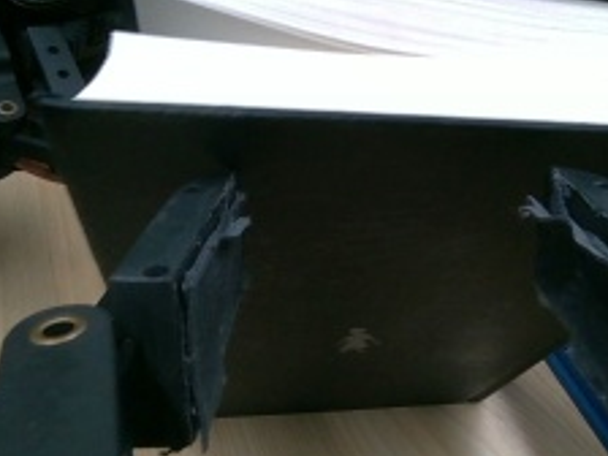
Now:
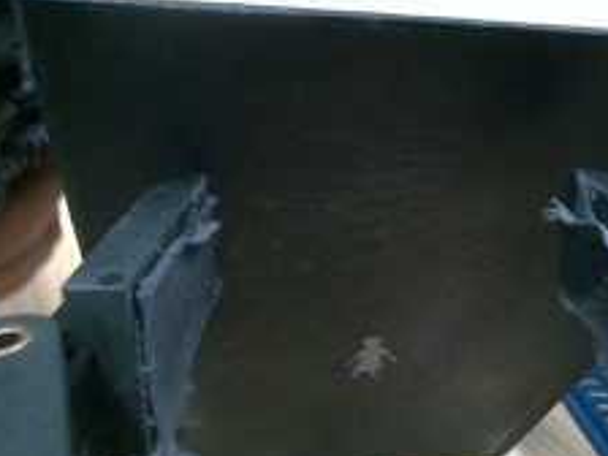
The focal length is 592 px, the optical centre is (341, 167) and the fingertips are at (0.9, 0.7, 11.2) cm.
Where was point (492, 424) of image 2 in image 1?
[471, 381]
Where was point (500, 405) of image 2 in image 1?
[478, 369]
